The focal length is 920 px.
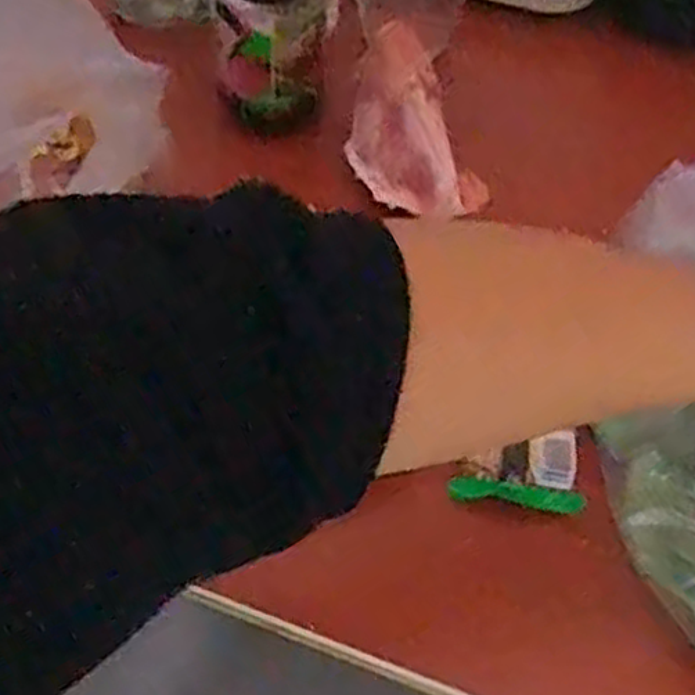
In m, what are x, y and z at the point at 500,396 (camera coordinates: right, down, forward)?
(0.045, 0.016, 0.275)

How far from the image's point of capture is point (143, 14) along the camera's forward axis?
1.988 ft

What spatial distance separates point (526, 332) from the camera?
0.880 feet

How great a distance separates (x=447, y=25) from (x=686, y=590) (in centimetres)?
36.9

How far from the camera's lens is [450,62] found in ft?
1.943

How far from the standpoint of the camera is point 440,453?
0.926 feet

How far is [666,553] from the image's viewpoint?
370 mm

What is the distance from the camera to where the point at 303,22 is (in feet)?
1.606

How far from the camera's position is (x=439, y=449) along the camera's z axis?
0.280 metres

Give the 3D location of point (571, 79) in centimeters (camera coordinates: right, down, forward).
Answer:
(13.8, -16.3, 61.5)

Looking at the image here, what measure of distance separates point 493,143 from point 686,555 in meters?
0.333

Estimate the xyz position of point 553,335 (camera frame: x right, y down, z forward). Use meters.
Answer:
(0.059, -0.002, 0.271)

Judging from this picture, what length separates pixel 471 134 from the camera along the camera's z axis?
61.3 centimetres

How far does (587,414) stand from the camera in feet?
0.998
